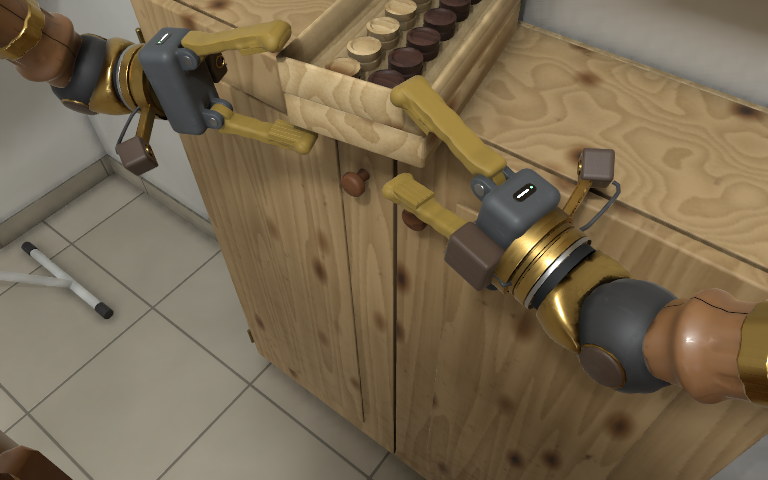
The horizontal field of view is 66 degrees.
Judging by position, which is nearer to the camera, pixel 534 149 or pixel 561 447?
pixel 534 149

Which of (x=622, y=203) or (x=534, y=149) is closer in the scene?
(x=622, y=203)

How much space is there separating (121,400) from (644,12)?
1.325 metres

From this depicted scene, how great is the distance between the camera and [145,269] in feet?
5.313

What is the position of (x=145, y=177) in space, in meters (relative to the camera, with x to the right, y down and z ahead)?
(-0.703, -0.184, 1.740)

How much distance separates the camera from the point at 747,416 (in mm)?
506

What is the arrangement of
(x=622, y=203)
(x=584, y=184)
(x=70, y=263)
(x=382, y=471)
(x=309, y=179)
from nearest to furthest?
(x=584, y=184) → (x=622, y=203) → (x=309, y=179) → (x=382, y=471) → (x=70, y=263)

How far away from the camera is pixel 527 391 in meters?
0.705

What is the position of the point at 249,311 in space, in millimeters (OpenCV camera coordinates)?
(-277, 147, 1213)

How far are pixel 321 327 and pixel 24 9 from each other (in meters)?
0.654

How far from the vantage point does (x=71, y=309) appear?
1539mm

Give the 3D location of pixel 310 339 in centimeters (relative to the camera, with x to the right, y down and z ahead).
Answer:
(-13.4, 18.1, 107.5)

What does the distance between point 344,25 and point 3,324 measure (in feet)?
4.610

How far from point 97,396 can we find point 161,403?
0.156 m

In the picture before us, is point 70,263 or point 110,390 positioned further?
point 70,263

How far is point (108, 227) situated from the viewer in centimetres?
171.9

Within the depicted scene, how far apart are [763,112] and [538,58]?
20.8 cm

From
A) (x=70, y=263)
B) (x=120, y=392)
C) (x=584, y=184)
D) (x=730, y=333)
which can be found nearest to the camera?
(x=730, y=333)

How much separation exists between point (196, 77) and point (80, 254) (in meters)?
1.336

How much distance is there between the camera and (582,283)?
0.379 meters

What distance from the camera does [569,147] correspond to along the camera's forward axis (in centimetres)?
50.7

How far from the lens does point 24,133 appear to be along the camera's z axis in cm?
157.9

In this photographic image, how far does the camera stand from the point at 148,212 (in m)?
1.754
